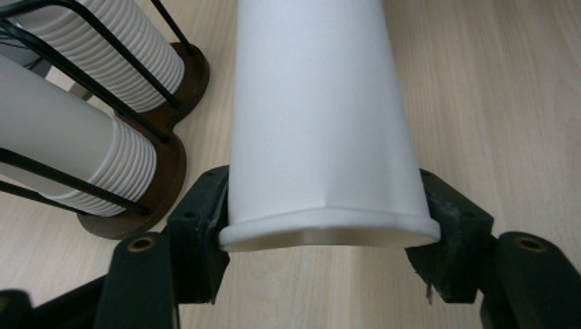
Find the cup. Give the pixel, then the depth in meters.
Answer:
[315,124], 0.062 meters

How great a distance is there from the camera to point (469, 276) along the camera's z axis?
2.66 inches

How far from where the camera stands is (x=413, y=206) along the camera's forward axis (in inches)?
2.48

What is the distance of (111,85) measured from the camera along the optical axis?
0.245m

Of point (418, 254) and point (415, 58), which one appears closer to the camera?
point (418, 254)

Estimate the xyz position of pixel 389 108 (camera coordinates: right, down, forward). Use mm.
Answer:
(23, -13, 68)

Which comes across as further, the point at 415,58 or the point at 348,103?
the point at 415,58

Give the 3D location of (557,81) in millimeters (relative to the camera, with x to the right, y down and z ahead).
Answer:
(178, -56, 197)

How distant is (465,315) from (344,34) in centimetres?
16.4

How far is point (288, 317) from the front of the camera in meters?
0.182

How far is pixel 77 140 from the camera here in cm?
18.7

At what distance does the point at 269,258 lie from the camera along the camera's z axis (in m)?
0.201

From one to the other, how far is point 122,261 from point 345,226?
0.045 metres

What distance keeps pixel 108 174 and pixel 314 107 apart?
0.196 m

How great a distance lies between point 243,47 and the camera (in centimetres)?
7.7

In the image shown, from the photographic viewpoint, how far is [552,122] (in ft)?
0.613

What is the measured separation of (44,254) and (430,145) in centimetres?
33.1

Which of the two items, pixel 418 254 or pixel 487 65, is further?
pixel 487 65
